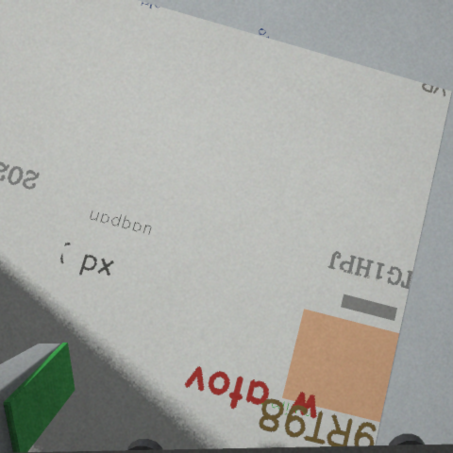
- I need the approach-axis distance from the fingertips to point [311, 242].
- Around 6.3 centimeters.
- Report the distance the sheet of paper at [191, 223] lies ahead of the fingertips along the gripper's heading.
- Around 6.2 centimeters.
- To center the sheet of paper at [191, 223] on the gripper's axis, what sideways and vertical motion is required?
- Left by 3.3 centimeters and up by 2.3 centimeters.
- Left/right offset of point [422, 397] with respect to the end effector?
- Right by 6.1 centimeters.
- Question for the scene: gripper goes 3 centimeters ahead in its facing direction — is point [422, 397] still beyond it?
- Yes.
